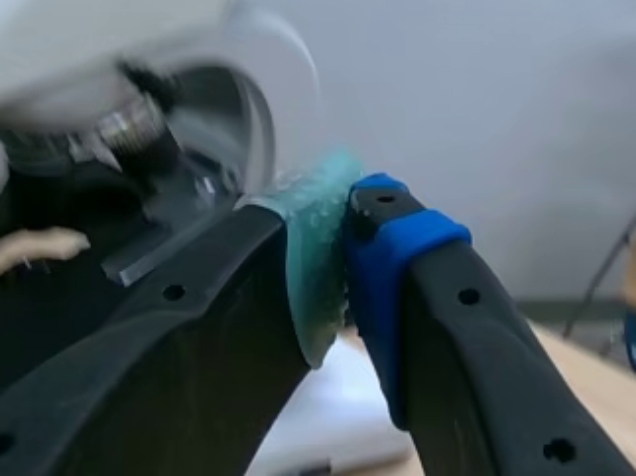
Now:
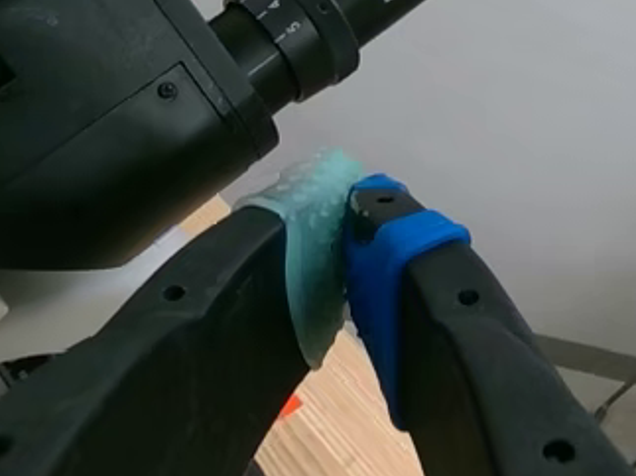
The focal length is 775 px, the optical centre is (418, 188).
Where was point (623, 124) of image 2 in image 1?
[506, 80]
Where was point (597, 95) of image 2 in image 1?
[478, 59]
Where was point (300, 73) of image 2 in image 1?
out of view
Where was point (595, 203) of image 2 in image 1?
[500, 159]
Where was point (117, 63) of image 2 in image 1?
out of view
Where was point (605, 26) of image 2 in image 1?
out of view
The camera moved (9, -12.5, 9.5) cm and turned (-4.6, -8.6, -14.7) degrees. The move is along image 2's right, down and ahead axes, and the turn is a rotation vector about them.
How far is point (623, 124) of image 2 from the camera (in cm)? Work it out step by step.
Match in image 1: (506, 80)
Lens distortion: small
Corrected for the turn = (506, 80) rotated by (4.6, 8.6, 14.7) degrees = (662, 54)
Shift in y = 54 - 124 = -70 px
Pixels from centre = 54 - 188 = -134 px
Depth = (focal length · move down - pixels from centre · move ahead) / shift = (775 · (-12.5) - (-134) · 9.5) / (-70) = (-9687.5 - (-1273)) / (-70) = -8414.5 / (-70) = 120.2 cm
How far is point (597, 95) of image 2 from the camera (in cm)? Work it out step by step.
Match in image 1: (478, 59)
Lens distortion: small
Corrected for the turn = (478, 59) rotated by (4.6, 8.6, 14.7) degrees = (639, 26)
Shift in y = 26 - 95 = -69 px
Pixels from centre = 26 - 188 = -162 px
Depth = (focal length · move down - pixels from centre · move ahead) / shift = (775 · (-12.5) - (-162) · 9.5) / (-69) = (-9687.5 - (-1539)) / (-69) = -8148.5 / (-69) = 118.1 cm
